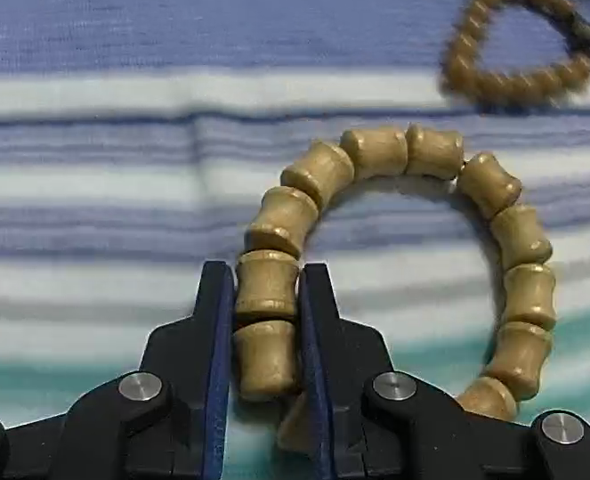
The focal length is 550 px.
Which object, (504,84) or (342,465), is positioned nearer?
(342,465)

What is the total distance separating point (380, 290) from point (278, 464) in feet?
0.161

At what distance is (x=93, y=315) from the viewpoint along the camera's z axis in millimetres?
122

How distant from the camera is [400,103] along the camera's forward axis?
162 mm

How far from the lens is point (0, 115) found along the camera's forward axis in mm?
141

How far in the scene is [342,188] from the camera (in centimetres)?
14.0

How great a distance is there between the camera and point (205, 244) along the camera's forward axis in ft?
0.440

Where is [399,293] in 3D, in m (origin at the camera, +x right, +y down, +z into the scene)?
(0.026, 0.014, 0.135)

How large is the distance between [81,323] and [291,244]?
52mm

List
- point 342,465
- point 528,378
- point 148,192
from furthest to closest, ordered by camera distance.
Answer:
point 148,192 > point 528,378 > point 342,465

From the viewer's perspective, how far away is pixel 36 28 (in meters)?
0.157

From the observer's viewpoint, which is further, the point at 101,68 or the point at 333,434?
the point at 101,68

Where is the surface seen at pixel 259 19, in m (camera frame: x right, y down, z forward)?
(-0.011, -0.073, 0.171)

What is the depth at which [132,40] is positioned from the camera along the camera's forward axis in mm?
160

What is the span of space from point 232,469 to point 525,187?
113 mm

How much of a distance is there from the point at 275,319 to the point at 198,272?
27 mm

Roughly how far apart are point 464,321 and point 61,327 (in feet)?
0.319

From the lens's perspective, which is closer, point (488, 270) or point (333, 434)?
point (333, 434)

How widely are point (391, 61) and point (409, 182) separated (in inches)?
1.83

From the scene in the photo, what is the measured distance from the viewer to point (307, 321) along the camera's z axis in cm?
10.3

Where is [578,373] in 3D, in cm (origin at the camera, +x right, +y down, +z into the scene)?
(7.6, 3.9, 13.0)

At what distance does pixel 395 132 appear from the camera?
0.472 ft

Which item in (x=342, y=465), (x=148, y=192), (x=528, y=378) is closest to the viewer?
(x=342, y=465)
